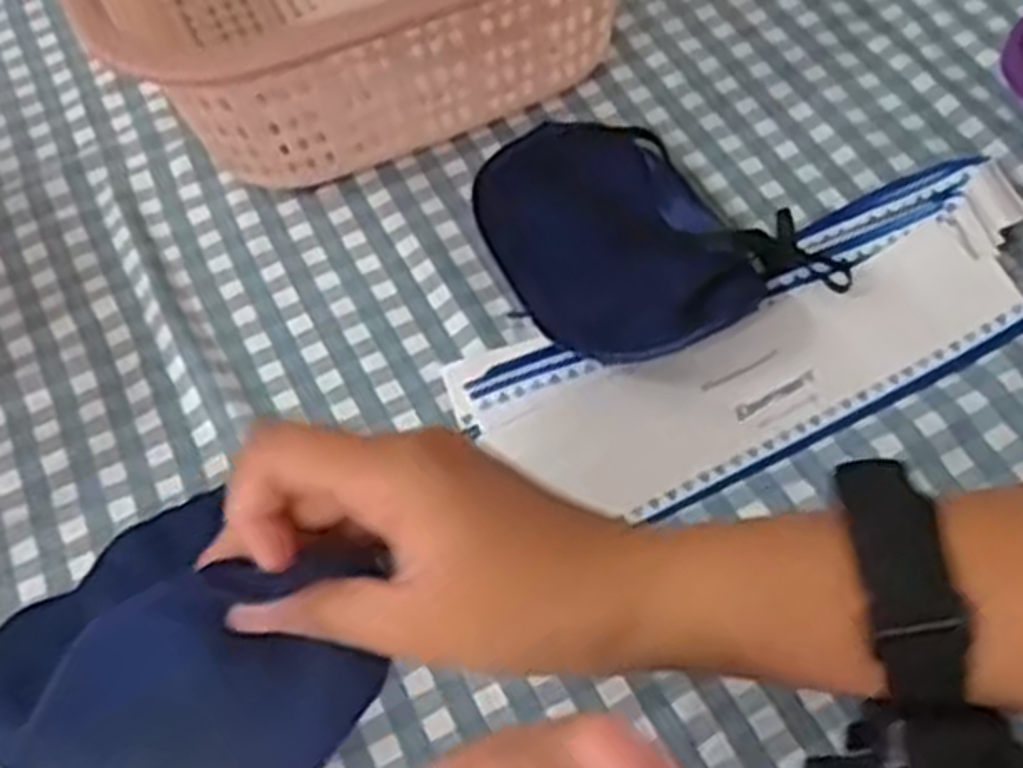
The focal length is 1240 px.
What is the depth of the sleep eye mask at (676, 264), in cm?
54.9
